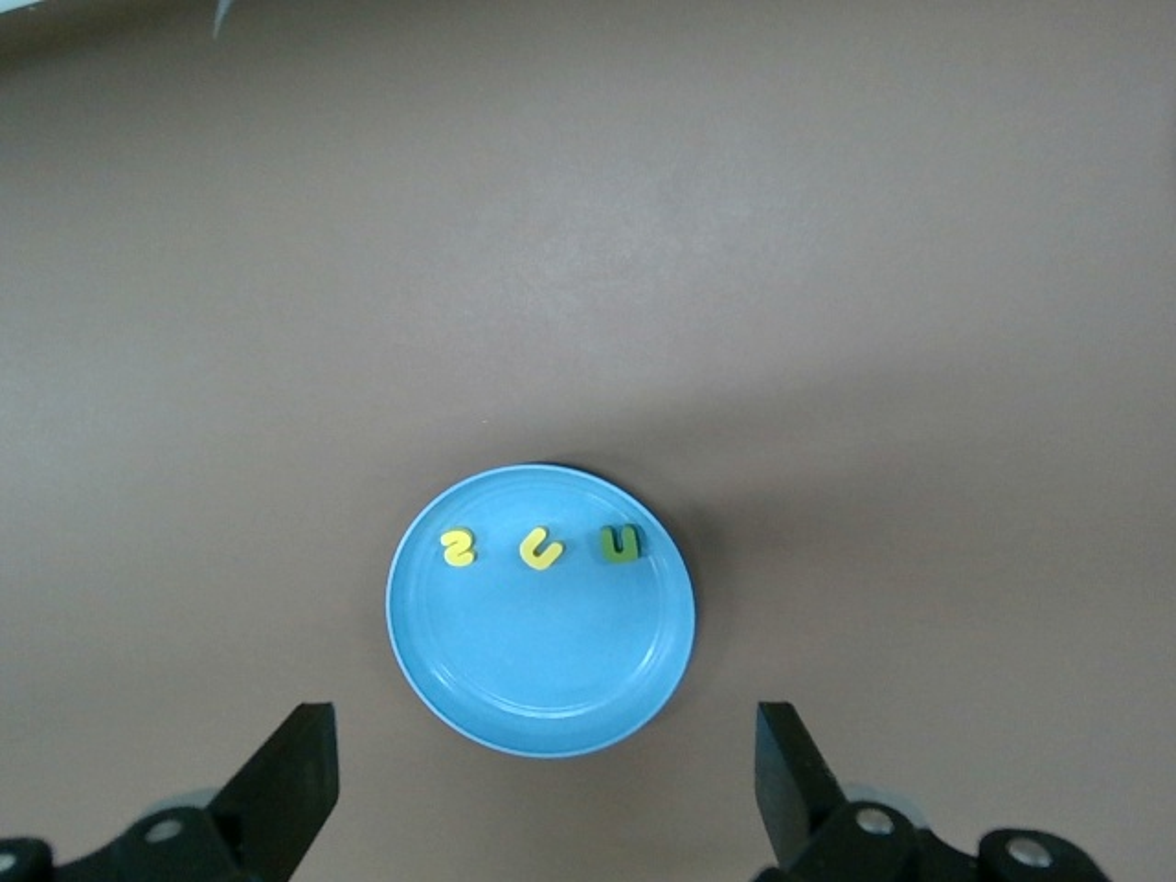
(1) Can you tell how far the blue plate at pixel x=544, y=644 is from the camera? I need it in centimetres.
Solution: The camera is 47.6 cm from the blue plate at pixel x=544, y=644.
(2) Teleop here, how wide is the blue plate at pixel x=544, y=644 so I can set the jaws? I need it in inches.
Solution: Best guess: 7.7 in.
